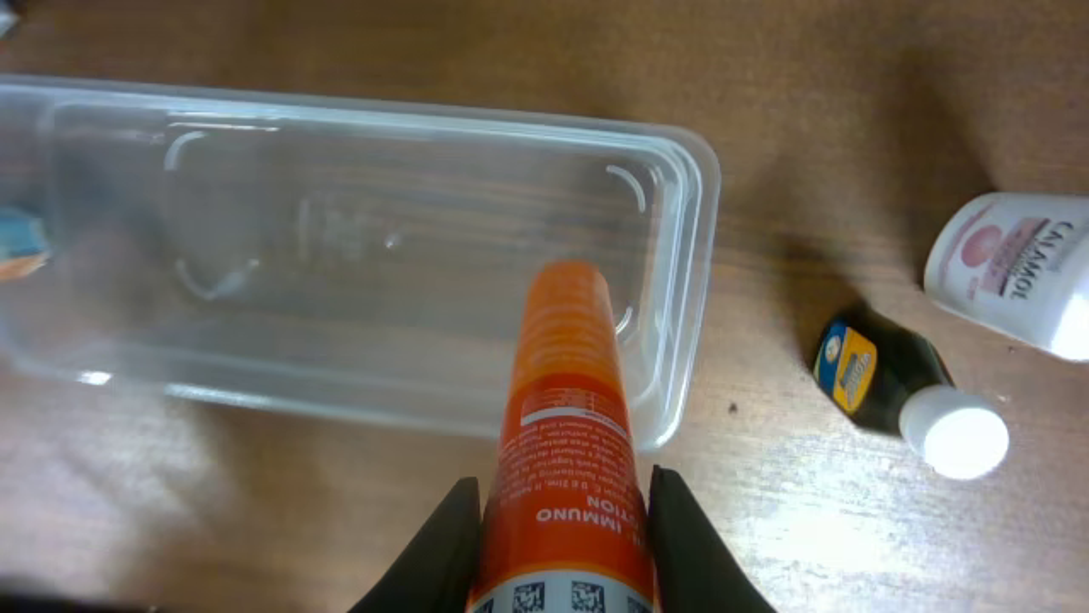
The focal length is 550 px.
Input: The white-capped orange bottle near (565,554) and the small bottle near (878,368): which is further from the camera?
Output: small bottle
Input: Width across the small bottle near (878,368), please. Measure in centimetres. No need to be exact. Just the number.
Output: 4
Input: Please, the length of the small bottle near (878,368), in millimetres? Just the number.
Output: 101
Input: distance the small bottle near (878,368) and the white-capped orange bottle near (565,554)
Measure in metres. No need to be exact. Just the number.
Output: 0.24
